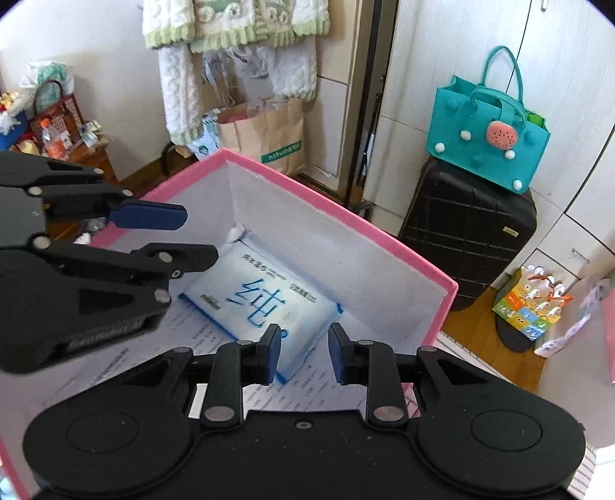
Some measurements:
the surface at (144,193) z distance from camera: 127.2cm
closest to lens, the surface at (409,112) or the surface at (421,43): the surface at (421,43)
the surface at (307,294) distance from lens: 25.1cm
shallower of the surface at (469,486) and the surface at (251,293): the surface at (469,486)
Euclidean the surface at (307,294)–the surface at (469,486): 22.1cm
